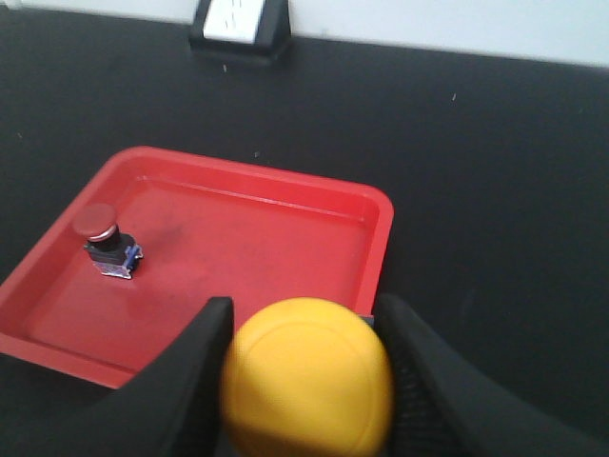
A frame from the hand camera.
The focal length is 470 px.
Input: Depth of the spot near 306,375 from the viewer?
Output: Roughly 10.0 cm.
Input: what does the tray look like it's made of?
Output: It looks like plastic.
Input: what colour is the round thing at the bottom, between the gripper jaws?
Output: It's yellow-orange.
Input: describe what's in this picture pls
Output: A wrist or gripper camera view shows a rounded object between dark gripper jaws, with a shallow tray holding a small capped item on a dark surface behind it.
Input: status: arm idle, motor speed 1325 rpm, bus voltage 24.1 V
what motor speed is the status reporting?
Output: The motor speed is 1325 rpm.
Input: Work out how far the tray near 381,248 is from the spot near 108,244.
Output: Roughly 25.2 cm.
